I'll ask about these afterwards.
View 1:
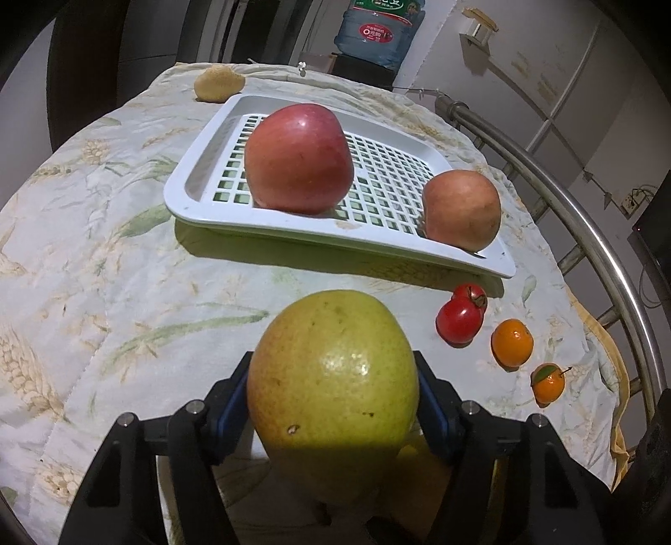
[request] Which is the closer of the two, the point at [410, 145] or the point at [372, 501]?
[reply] The point at [372, 501], by the look of it.
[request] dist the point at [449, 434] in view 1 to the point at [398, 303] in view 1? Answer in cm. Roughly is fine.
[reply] I get 11 centimetres.
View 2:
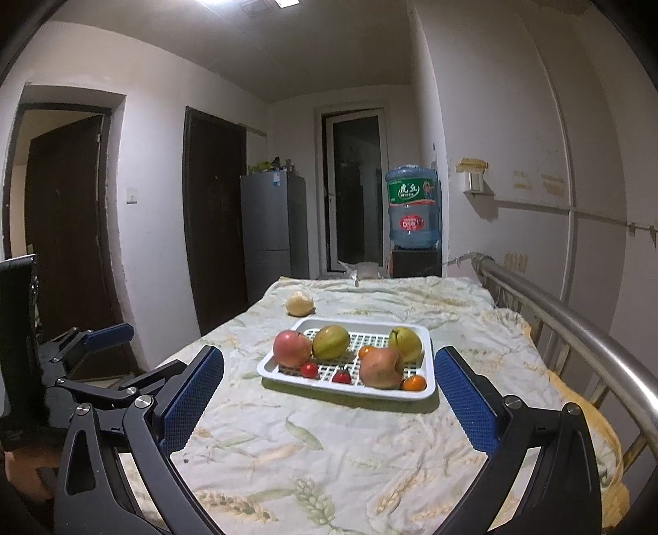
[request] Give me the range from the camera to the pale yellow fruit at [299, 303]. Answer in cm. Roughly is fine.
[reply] Estimated at 73 centimetres.
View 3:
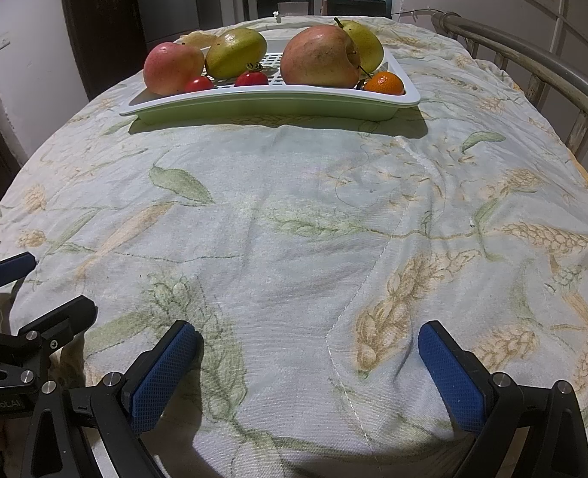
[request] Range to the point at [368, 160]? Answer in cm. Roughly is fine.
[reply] Around 18 centimetres.
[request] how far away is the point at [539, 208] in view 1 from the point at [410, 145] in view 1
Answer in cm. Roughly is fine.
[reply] Estimated: 34 centimetres.
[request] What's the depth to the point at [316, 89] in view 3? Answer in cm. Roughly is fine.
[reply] The point at [316, 89] in view 3 sits about 19 centimetres away.
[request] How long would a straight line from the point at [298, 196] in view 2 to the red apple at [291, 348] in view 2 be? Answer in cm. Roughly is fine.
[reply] ~220 centimetres
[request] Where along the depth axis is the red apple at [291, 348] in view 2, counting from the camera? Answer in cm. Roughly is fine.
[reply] Looks like 45 centimetres.
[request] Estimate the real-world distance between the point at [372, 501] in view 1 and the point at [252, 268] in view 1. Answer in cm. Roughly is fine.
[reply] About 14 centimetres.
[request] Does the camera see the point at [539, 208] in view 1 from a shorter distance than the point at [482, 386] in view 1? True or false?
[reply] False
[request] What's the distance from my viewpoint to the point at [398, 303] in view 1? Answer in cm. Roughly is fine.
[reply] Maybe 17 centimetres.
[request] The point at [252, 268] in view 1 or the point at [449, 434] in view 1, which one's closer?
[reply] I'd say the point at [449, 434] in view 1.
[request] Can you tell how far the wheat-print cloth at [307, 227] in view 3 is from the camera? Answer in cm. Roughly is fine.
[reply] About 14 centimetres from the camera.
